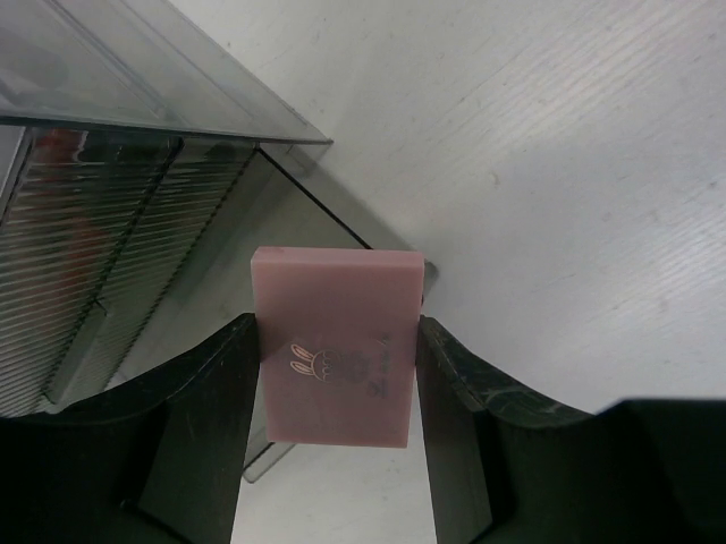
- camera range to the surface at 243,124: 18 cm
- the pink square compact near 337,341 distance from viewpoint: 14 cm
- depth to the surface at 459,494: 9 cm
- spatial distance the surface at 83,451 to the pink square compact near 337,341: 10 cm
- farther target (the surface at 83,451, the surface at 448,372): The surface at 448,372
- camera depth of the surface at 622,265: 21 cm
